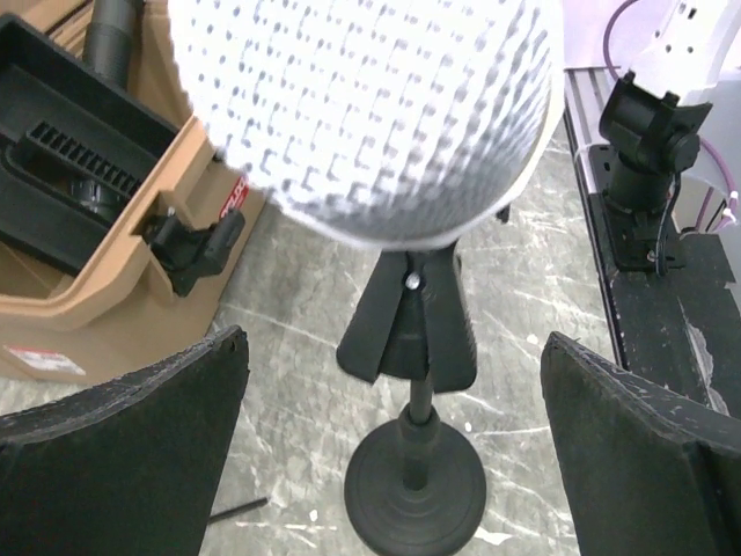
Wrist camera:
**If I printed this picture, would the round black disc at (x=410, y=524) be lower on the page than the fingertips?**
yes

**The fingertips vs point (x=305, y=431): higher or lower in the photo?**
higher

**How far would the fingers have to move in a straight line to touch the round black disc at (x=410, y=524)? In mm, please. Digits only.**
274

